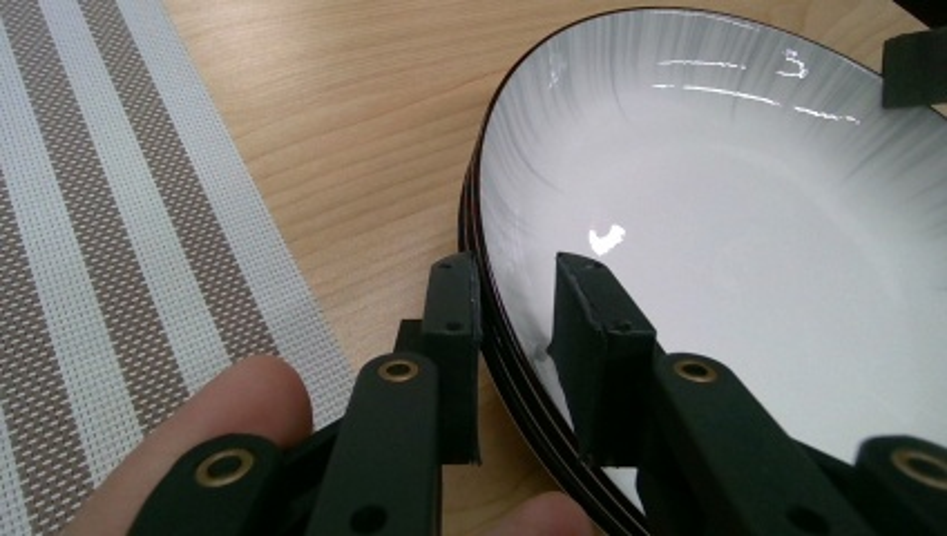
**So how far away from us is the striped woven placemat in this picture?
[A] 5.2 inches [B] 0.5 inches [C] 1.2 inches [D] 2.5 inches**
[A]

